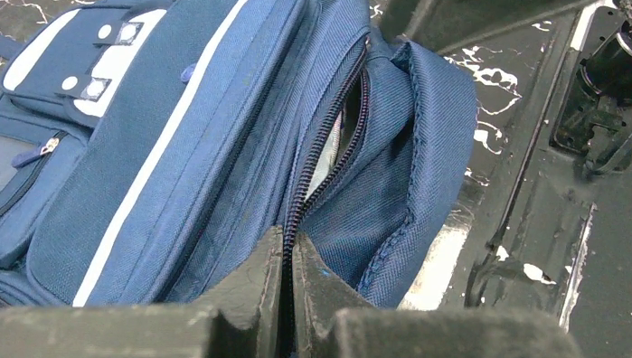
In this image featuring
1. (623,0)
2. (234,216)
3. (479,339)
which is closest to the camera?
(479,339)

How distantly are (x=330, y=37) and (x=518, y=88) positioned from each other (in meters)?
0.331

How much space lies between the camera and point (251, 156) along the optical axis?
0.636 feet

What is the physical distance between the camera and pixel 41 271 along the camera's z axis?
22.9 centimetres

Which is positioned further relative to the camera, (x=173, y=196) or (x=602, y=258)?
(x=602, y=258)

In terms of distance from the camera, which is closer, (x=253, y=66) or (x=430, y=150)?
(x=430, y=150)

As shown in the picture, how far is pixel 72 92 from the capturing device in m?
0.326

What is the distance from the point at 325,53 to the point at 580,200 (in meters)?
0.329

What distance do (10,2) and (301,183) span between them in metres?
0.576

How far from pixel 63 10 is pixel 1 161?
26.3 cm

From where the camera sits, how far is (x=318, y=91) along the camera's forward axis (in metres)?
0.148

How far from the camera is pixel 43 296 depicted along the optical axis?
22.2cm

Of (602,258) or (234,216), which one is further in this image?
(602,258)

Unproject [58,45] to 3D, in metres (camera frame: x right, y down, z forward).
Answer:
(-0.247, -0.128, 0.361)

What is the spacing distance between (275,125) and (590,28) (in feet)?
1.431

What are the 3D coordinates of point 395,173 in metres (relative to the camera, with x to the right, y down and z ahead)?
(0.031, -0.002, 0.158)

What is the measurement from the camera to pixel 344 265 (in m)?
0.144

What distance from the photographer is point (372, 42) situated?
6.92 inches

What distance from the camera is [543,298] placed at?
336mm

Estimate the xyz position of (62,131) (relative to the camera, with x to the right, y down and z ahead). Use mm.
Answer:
(-212, -40, 314)

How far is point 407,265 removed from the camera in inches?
5.49

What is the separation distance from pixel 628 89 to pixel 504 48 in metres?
0.122

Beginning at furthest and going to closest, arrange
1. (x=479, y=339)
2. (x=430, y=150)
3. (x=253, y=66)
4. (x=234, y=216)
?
(x=253, y=66) > (x=234, y=216) > (x=430, y=150) > (x=479, y=339)
